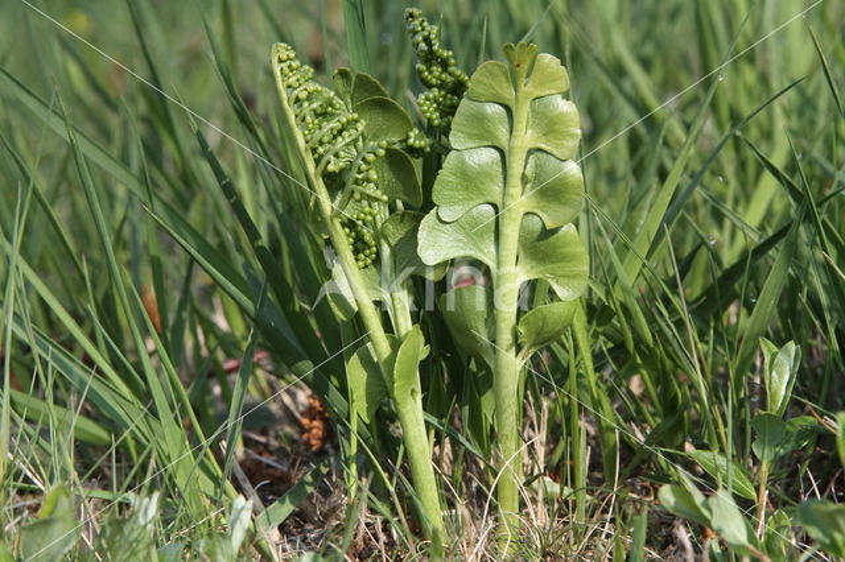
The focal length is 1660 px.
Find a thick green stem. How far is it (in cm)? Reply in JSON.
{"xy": [379, 342], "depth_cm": 25.1}
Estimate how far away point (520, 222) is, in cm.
25.3
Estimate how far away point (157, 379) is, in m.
0.27
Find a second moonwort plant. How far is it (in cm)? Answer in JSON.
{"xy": [366, 238], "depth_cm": 25.3}
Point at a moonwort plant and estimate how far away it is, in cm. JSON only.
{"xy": [466, 219], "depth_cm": 25.0}
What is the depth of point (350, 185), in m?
0.25
